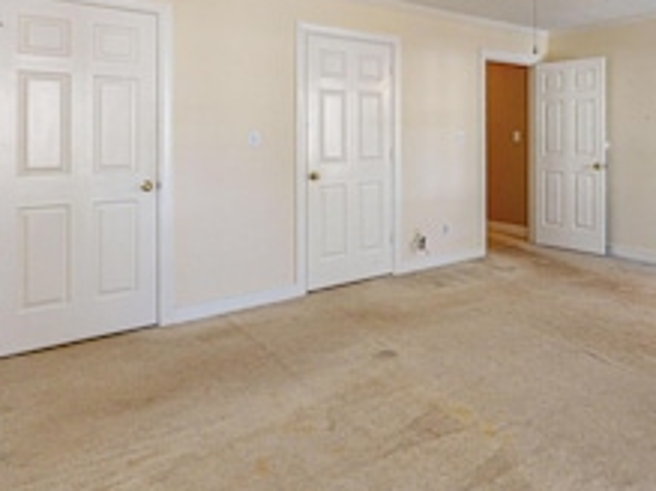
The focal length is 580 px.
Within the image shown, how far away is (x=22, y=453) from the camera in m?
2.79

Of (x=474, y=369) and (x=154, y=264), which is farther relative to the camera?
(x=154, y=264)

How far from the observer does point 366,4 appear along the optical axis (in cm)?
461

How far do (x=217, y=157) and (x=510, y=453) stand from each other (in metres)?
2.81

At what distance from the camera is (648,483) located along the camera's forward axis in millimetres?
2109

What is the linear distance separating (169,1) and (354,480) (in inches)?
123

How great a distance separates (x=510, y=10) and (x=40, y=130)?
3.82 m

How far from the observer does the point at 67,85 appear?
3753 mm

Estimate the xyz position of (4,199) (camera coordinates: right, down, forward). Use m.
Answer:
(-1.72, -0.34, 3.72)

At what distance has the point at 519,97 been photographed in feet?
22.2

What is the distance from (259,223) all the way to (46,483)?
2277mm

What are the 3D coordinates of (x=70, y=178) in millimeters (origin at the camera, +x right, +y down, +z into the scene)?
(-1454, -483, 3867)

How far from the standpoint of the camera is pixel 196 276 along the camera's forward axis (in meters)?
4.34

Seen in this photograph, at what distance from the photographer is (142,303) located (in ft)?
13.7

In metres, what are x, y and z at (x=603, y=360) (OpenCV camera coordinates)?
(1.57, 0.61, 3.13)

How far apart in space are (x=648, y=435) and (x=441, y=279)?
106 inches

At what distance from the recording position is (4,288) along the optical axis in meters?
3.81

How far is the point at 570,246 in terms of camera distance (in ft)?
19.2

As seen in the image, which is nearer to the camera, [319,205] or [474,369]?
[474,369]

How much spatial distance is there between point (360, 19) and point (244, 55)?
3.55 feet
